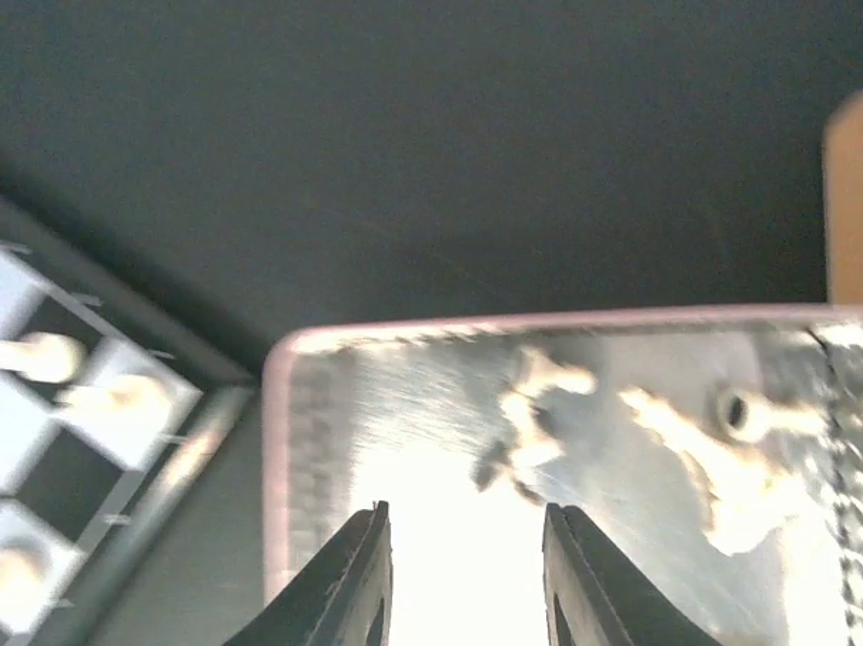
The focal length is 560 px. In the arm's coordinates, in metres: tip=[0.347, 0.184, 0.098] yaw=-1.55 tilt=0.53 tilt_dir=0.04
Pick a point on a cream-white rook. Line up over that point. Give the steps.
Cream-white rook: pixel (43, 357)
Spot straight below the gripper: (468, 464)
Gap right in the image ~ -0.133 m
Gap up in the image ~ 0.035 m
Image right, in the arm's axes = (cos(yaw), sin(yaw)) = (cos(-1.55), sin(-1.55)) = (0.021, -1.000)
Image up, in the arm's axes = (-sin(yaw), cos(yaw)) = (1.000, 0.021)
Move = gap right * image right + gap up * image up = -0.133 * (0.021, -1.000) + 0.035 * (1.000, 0.021) = (0.032, 0.134) m
New position = tip + move = (0.347, 0.184) + (0.032, 0.134) = (0.379, 0.318) m
Length of the move = sqrt(0.032**2 + 0.134**2) = 0.138 m
Lined up before moving (within 0.02 m)? 0.138 >= 0.02, so no
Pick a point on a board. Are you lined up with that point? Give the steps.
Board: pixel (111, 427)
Spot straight below the gripper: (468, 464)
Gap right in the image ~ -0.116 m
Gap up in the image ~ 0.012 m
Image right, in the arm's axes = (cos(yaw), sin(yaw)) = (cos(-1.55), sin(-1.55)) = (0.021, -1.000)
Image up, in the arm's axes = (-sin(yaw), cos(yaw)) = (1.000, 0.021)
Move = gap right * image right + gap up * image up = -0.116 * (0.021, -1.000) + 0.012 * (1.000, 0.021) = (0.010, 0.116) m
New position = tip + move = (0.347, 0.184) + (0.010, 0.116) = (0.357, 0.300) m
Length of the move = sqrt(0.010**2 + 0.116**2) = 0.116 m
Lined up (within 0.02 m)? 0.116 >= 0.02, so no
